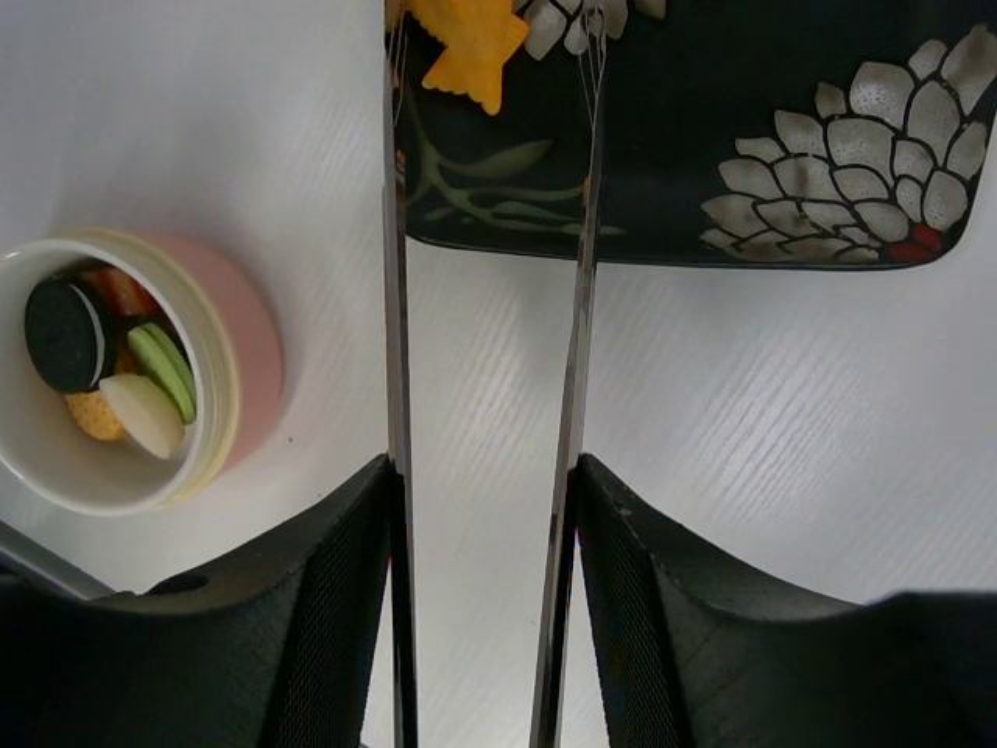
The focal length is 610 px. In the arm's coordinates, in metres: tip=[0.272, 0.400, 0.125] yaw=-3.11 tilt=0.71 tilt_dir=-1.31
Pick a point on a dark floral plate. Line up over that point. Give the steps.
Dark floral plate: at (784, 133)
Going straight down, the gripper lands at: (536, 382)
Error right in the image ≈ 0.085 m
Error up in the image ≈ 0.092 m
Image right, in the arm's axes = (cos(yaw), sin(yaw)) = (cos(-3.11), sin(-3.11)) = (-1.000, -0.032)
Image up, in the arm's axes = (-sin(yaw), cos(yaw)) = (0.032, -1.000)
Move = error right * image right + error up * image up = 0.085 * (-1.000, -0.032) + 0.092 * (0.032, -1.000) = (-0.082, -0.095) m
Goal = tip + move = (0.272, 0.400) + (-0.082, -0.095) = (0.190, 0.305) m
Length of the move = sqrt((-0.082)^2 + (-0.095)^2) = 0.125 m
Lined up before the move (within 0.02 m)? 0.125 >= 0.02, so no
